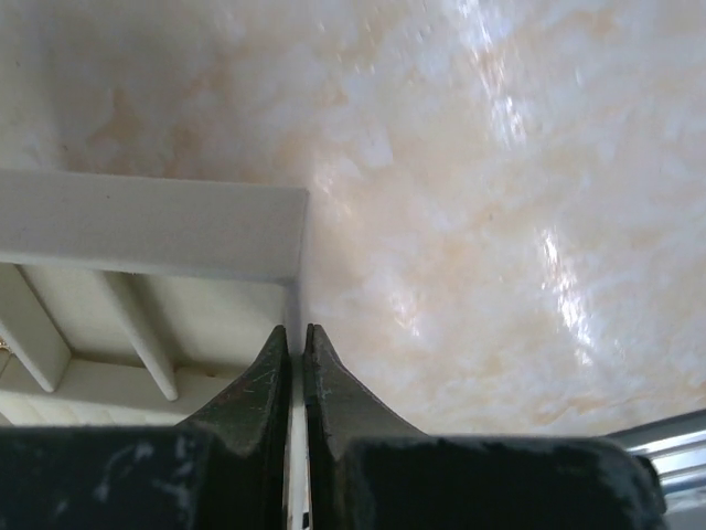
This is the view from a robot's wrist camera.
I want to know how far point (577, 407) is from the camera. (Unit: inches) 11.7
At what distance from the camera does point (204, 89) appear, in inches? 6.8
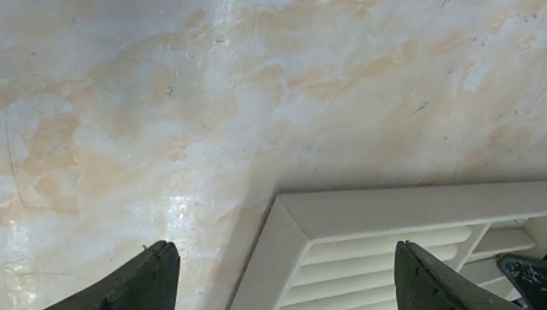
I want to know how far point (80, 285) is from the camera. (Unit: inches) 8.4
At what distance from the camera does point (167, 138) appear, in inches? 7.4
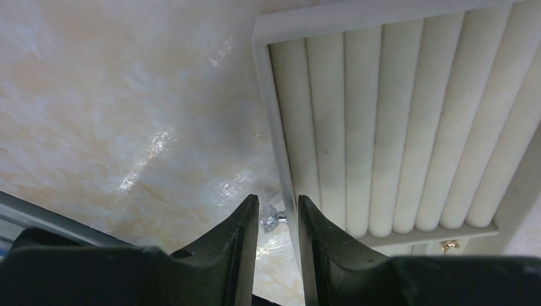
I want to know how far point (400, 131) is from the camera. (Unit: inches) 5.3
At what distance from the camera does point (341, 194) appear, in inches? 6.4
